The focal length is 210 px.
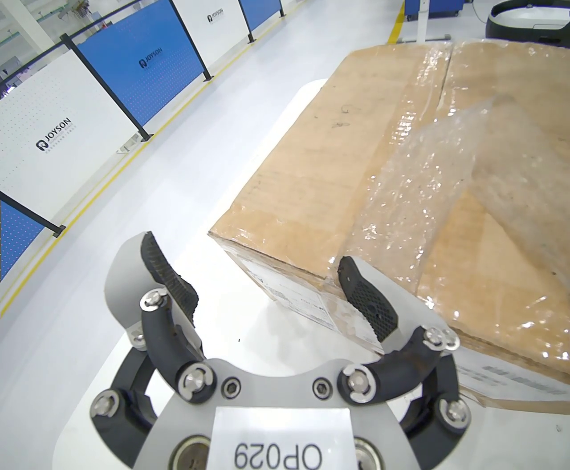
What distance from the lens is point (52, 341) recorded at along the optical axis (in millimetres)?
1220

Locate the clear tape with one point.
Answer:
(417, 177)

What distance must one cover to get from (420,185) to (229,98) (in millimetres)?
2945

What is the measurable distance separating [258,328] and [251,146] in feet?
5.733

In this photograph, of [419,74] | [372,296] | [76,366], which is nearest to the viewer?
[372,296]

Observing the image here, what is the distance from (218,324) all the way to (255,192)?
8.08 inches

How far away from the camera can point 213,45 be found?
2.974m

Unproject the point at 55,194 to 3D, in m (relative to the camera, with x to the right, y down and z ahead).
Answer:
(-2.161, -0.449, 1.942)

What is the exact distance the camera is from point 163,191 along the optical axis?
1.776 metres

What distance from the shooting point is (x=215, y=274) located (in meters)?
0.334

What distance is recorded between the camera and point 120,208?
72.53 inches

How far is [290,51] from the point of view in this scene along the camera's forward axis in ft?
9.017

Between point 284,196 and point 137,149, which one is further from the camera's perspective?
point 137,149

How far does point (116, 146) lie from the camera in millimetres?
2331

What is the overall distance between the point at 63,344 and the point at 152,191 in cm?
125.9

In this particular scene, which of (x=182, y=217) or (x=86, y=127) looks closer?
(x=182, y=217)

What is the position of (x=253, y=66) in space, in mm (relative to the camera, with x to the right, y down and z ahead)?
(-322, -2378, 2822)

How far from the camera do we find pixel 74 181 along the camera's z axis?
205.9 centimetres
